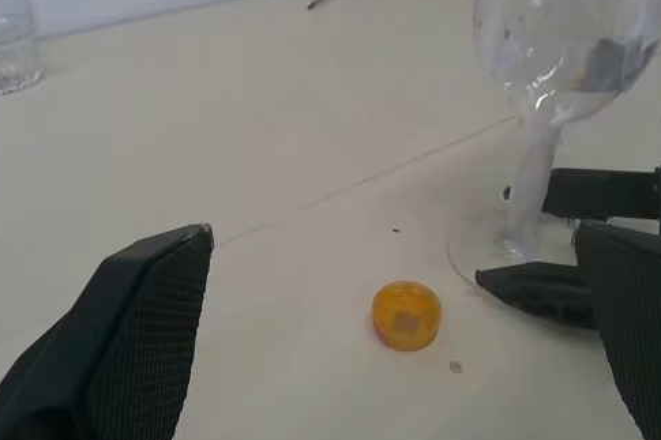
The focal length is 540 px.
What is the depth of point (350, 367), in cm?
21.4
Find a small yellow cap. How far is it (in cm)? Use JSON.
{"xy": [408, 309], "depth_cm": 22.8}
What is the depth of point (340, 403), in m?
0.201
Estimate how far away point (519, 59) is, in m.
0.198
